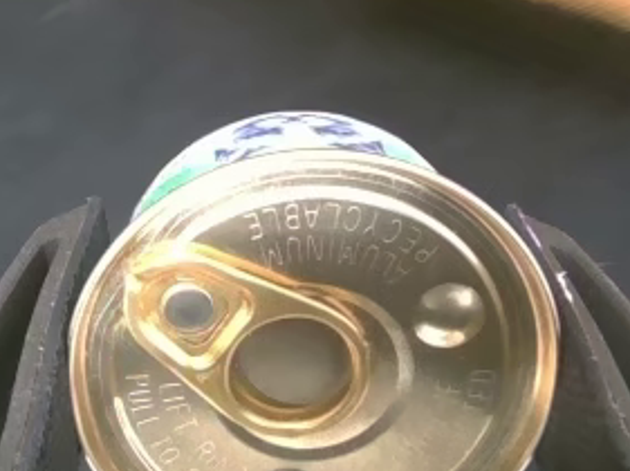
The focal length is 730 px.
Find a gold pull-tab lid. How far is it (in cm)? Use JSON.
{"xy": [312, 380], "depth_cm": 9.8}
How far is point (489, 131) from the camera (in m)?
0.209
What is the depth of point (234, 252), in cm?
9.2
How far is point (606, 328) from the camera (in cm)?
9.7
